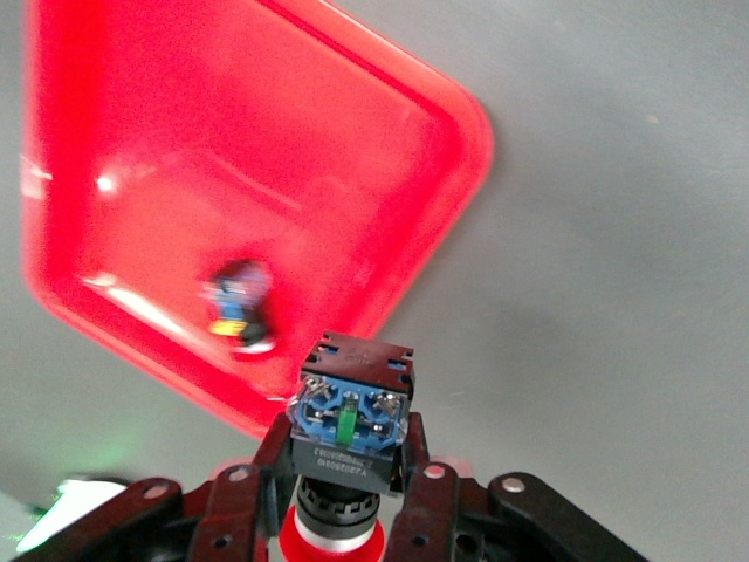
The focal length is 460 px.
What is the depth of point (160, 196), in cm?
33.2
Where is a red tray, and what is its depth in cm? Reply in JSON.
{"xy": [204, 135], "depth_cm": 29.7}
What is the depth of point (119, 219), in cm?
35.5
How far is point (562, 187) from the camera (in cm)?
25.3
